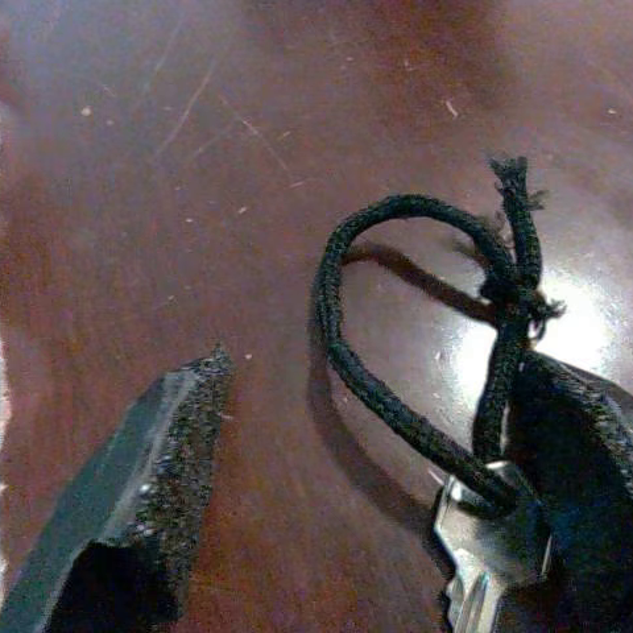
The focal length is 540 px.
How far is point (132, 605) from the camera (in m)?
0.072
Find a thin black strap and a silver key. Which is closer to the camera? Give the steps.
Thin black strap: pixel (512, 282), depth ≈ 11.3 cm
Silver key: pixel (500, 554), depth ≈ 8.9 cm
Comparison: 8.9 < 11.3
Closer to the camera: silver key
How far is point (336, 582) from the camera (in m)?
0.093
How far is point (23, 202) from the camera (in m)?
0.148
